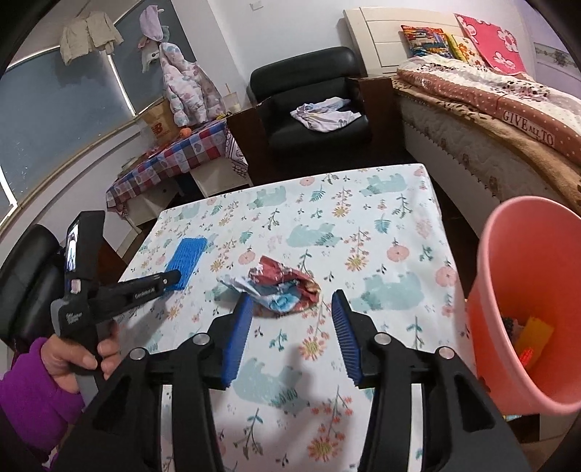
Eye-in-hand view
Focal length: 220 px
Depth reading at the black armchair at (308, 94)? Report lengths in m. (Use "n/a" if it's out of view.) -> 1.271
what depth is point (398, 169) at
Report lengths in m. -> 0.282
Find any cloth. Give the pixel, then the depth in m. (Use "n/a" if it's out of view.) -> (381, 235), 0.222 m
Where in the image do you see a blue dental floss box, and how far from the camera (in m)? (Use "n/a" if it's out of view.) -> n/a
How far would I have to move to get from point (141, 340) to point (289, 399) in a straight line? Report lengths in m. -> 0.206
